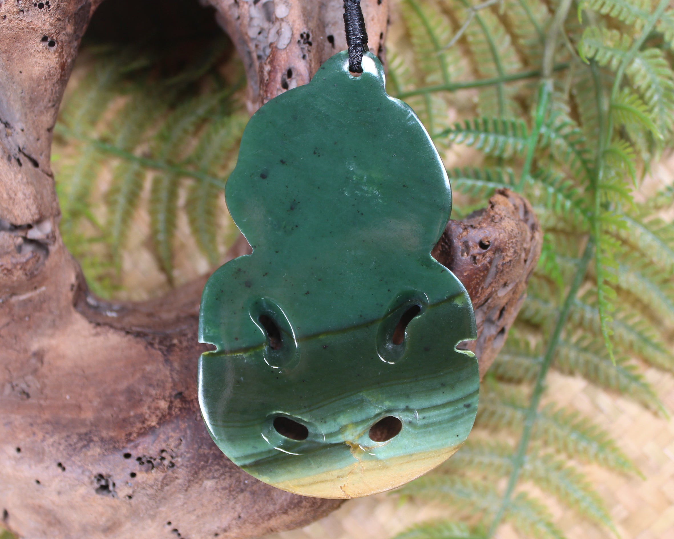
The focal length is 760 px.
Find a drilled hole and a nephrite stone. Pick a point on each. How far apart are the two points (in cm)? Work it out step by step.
Drilled hole: at (404, 323), depth ≈ 13.9 cm
Nephrite stone: at (337, 298), depth ≈ 13.4 cm
Difference across the image ≈ 1.3 cm
Depth difference = 13.9 - 13.4 = 0.5 cm
Distance = sqrt(difference across the image^2 + depth difference^2) = sqrt(1.3^2 + 0.5^2) = 1.4 cm
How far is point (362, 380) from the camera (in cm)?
13.4
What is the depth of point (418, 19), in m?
0.184
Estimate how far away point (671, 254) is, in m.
0.175
